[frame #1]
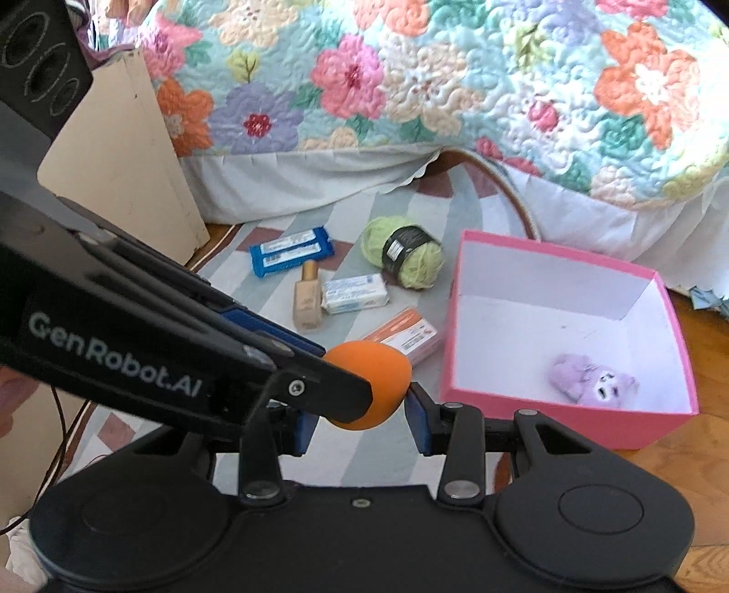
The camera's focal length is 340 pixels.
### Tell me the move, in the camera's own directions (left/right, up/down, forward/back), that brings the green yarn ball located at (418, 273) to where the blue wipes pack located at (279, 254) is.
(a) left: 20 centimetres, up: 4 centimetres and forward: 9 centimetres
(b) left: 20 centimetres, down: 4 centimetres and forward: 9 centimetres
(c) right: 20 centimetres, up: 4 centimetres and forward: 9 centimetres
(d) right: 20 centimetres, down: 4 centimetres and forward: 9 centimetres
a

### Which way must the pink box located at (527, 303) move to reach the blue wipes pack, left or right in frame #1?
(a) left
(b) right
a

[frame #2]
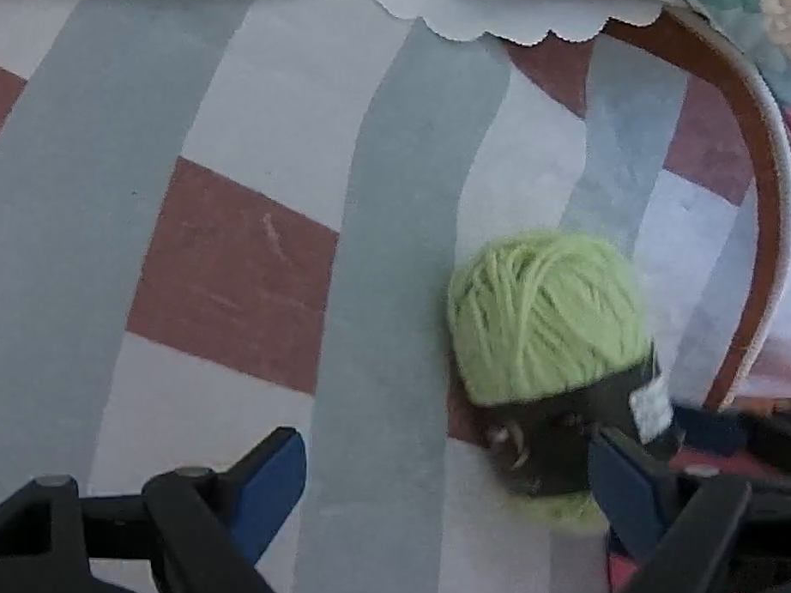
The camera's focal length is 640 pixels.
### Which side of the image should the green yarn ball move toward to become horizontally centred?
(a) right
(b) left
b

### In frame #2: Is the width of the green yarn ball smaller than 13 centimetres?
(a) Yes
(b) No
a

